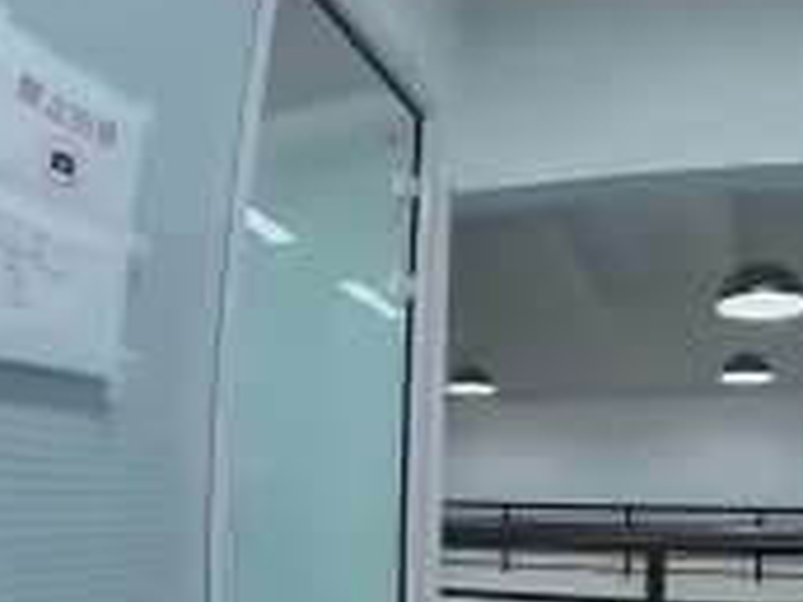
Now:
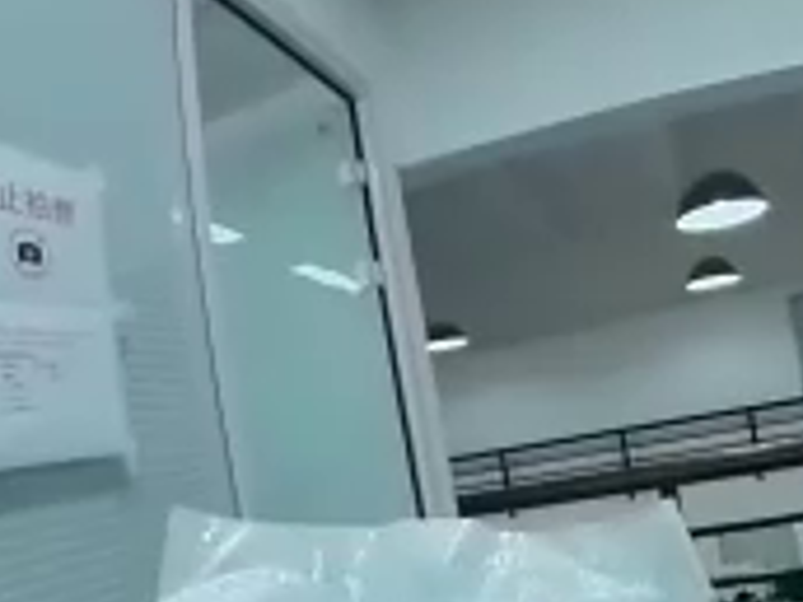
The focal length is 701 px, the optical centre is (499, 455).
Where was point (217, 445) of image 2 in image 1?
[205, 403]
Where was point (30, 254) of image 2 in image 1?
[63, 164]
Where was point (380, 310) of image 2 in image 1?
[405, 323]
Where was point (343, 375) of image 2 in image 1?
[353, 382]
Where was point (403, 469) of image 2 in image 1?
[394, 474]
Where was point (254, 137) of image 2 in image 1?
[316, 134]
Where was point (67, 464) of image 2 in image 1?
[50, 371]
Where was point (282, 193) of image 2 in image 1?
[332, 191]
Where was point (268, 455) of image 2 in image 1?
[257, 432]
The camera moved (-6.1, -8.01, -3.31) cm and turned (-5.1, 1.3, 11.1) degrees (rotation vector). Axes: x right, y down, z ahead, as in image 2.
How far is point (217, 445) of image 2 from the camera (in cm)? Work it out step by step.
Same point in image 1: (205, 403)
Lens distortion: too large to triangulate
Estimated depth ≈ 124.5 cm
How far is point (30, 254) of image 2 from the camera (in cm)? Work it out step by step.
Same point in image 1: (63, 164)
Lens distortion: too large to triangulate
Estimated depth ≈ 87.7 cm
